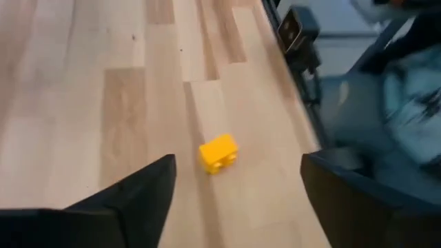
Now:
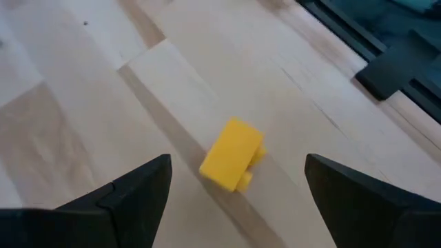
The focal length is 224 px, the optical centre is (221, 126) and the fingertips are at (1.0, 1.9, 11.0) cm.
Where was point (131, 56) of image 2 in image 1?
[194, 78]
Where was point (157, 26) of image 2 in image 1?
[217, 69]
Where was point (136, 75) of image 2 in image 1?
[192, 92]
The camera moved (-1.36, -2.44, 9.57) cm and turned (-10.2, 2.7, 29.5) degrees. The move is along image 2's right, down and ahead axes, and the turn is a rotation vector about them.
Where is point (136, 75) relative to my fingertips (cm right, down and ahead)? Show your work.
Same point in image 1: (192, 92)
Lens distortion: small, but the parallax is too slight for a reliable depth
Depth by eye ≈ 15.8 cm
Right of the camera = (x − centre x) × depth / focal length = (136 − 221) × 15.8 / 224 = -6.0 cm
Down from the camera = (y − centre y) × depth / focal length = (75 − 126) × 15.8 / 224 = -3.6 cm
Offset = (right, down, depth) − fingertips = (-6.0, -3.6, 15.8) − (1.0, 1.9, 11.0) = (-7.0, -5.5, 4.8) cm
Between the fingers? no
